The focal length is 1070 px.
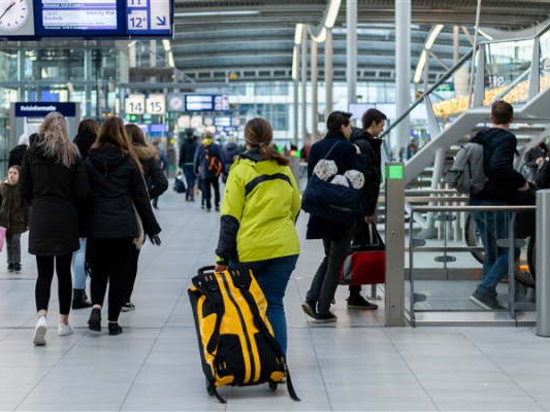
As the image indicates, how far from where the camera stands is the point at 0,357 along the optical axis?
23.1ft

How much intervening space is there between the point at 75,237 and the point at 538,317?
3.42 m

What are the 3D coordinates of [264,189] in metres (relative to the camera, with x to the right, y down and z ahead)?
(-0.06, -0.10, 6.34)

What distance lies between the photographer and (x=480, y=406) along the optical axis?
5.67 meters

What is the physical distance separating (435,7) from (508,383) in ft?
125

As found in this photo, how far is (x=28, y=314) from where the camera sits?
8.96 metres

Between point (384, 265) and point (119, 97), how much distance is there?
2529 centimetres

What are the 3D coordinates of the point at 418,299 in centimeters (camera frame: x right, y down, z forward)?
(114, 74, 851)

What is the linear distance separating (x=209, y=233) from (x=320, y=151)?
10.0 metres

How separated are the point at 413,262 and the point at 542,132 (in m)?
8.61

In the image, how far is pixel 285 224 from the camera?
6450 millimetres

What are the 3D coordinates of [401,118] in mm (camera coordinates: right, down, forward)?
(2374, -1632, 20082)

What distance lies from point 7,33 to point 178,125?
49.4m

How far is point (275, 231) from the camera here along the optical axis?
20.9 feet

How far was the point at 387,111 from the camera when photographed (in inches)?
1819

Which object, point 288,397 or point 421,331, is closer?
point 288,397

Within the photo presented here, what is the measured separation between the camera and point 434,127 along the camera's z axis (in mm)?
17792

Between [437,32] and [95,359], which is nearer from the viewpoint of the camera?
[95,359]

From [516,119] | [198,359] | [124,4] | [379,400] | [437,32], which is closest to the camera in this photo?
[379,400]

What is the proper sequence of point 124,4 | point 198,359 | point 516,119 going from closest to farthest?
1. point 198,359
2. point 124,4
3. point 516,119

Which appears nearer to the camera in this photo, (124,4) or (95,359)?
(95,359)

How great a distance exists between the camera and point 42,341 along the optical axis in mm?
7450

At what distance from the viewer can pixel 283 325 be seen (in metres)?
6.38
